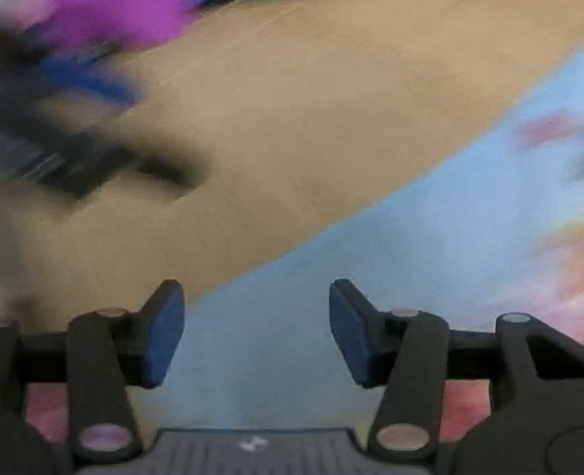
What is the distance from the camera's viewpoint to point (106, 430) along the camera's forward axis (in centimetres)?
6.1

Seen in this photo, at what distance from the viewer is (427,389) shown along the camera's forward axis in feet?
0.24

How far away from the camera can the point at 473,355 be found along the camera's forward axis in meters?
0.09

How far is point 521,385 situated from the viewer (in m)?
0.07

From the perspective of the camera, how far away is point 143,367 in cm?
9.2

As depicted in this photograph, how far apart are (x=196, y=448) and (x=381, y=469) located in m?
0.02

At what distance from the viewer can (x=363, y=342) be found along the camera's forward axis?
0.333 ft

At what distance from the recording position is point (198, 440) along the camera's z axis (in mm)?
60

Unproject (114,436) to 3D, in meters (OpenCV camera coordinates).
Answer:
(-0.023, 0.026, 0.060)

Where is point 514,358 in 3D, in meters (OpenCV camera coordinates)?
(0.039, 0.021, 0.081)

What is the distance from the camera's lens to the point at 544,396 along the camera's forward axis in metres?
0.07

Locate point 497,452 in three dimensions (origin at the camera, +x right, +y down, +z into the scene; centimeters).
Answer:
(2.7, 2.8, 5.7)

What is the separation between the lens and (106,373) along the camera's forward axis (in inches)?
2.97

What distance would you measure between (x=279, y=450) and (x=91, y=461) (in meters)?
0.02
